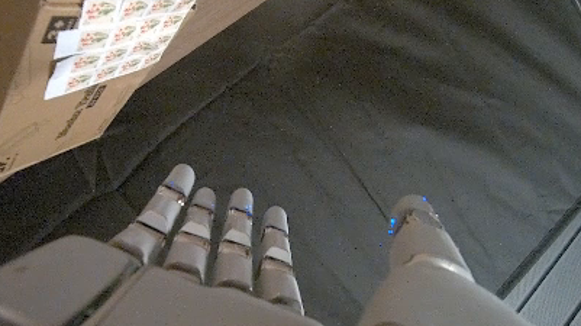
- Depth to the stamp sheet at 126,29, please. No need to be exact.
- 24 cm
- closer to camera: the point at 444,83 or the point at 47,6?
- the point at 47,6
- From the point at 89,168, how far is the point at 444,83? No need to be exact.
- 79 cm
- how far away is the point at 416,49 from the camera in this shot
No need to be exact.
- 82 cm
- What depth would a depth sensor at the camera report for the point at 422,89? No need to be exact.
- 81 cm
